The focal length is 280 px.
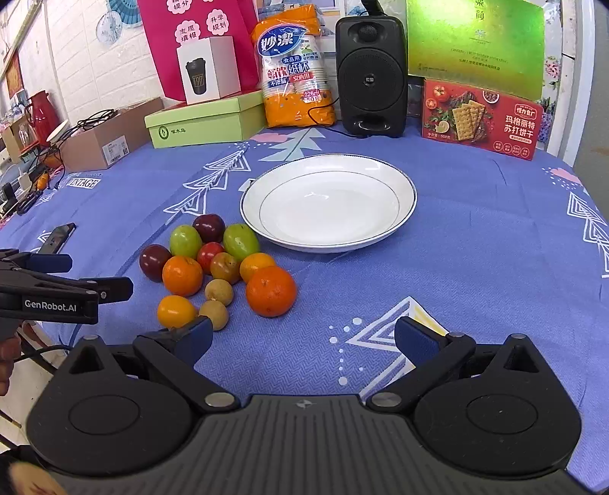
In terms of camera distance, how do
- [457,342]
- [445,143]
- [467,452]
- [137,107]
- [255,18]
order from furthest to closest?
1. [137,107]
2. [255,18]
3. [445,143]
4. [457,342]
5. [467,452]

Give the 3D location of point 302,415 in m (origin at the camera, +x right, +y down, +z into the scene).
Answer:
(-0.001, 0.035, 0.052)

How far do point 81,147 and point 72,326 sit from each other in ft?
1.945

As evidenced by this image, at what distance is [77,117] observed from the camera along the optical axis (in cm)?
80.9

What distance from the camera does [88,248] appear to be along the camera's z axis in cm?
33.0

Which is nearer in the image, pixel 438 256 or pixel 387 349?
pixel 387 349

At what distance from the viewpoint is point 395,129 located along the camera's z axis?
455mm

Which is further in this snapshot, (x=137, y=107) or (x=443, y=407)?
(x=137, y=107)

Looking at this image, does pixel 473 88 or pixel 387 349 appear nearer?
pixel 387 349

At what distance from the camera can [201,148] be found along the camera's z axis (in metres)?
0.536

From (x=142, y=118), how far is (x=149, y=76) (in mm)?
153

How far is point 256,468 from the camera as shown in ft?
0.122

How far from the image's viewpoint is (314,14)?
0.439m

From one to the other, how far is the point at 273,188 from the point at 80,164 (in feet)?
2.178

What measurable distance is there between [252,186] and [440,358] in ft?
1.035

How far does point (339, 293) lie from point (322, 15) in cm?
55.8

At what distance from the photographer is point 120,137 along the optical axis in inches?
23.03

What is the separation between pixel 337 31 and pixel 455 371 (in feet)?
1.685

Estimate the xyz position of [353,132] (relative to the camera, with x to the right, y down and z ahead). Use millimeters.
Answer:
(89, -212, 490)

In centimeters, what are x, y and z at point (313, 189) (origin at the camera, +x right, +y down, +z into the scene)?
(1.1, -7.6, 36.6)

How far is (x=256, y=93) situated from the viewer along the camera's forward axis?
0.521 m

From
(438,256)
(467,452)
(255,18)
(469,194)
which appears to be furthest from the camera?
(255,18)

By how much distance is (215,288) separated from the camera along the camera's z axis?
231 millimetres
